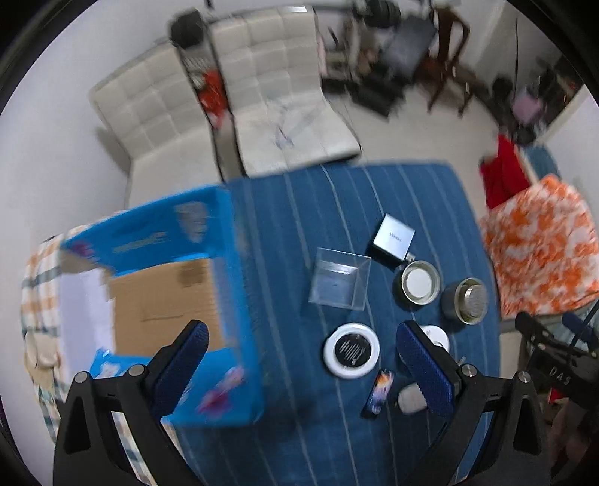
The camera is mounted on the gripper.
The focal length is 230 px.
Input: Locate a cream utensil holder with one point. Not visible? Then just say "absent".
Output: absent
Input: what depth is the open blue cardboard box at x=157, y=299 at
No need to be exact. Not visible? Then just say "absent".
Output: That's 0.29 m.
Input: Where in the image can you see a perforated metal tin? Not visible? Then just say "absent".
Output: x=468, y=301
Input: Work out how far the spot at pixel x=373, y=435 is from the grey square box at x=393, y=239. No need to be exact. Not visible? Then just say "absent".
Output: It's about 0.28 m.
Input: Depth to the spot at pixel x=317, y=238, please. No need to be exact.
Output: 0.31 m or so.
Input: Please estimate how far the spot at pixel x=237, y=222 lies from the spot at pixel x=367, y=107. No need to be exact.
Output: That's roughly 1.42 m.
